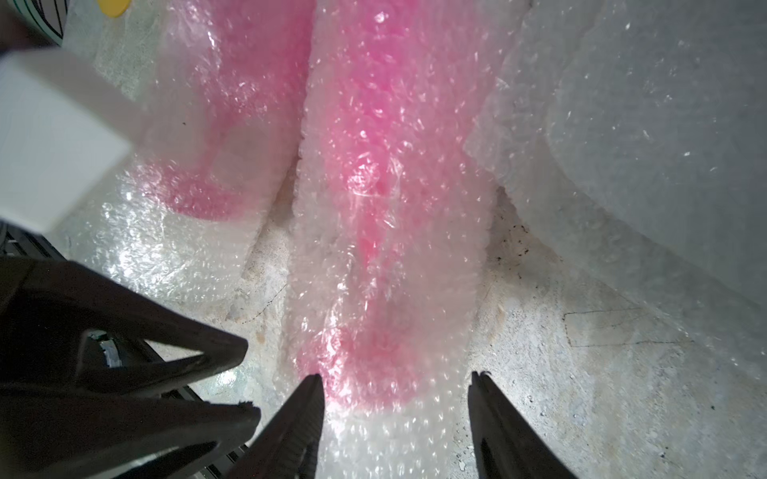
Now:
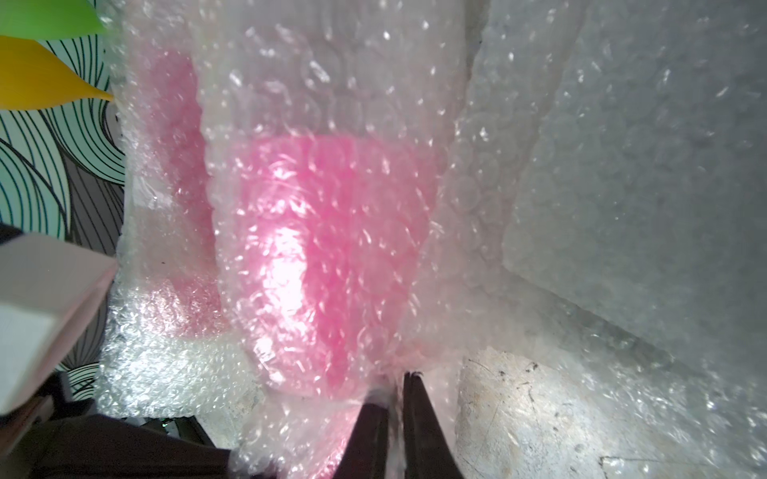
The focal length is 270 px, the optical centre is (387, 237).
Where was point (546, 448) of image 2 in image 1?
[526, 313]
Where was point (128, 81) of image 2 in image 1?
out of view
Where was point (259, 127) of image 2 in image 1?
out of view
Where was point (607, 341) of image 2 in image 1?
[582, 229]
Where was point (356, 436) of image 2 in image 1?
on the gripper
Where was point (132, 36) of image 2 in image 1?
out of view
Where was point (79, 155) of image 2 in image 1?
out of view
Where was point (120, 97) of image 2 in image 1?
out of view
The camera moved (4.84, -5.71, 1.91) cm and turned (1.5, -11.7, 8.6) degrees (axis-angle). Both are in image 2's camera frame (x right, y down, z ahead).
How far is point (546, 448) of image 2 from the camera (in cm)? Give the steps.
Same point in image 1: (526, 313)
Lens distortion: small, but non-square pixels can throw off triangulation
Depth ≈ 12.0 cm
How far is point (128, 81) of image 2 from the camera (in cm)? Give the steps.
Same point in image 1: out of view, so can't triangulate
Depth ≈ 12.9 cm
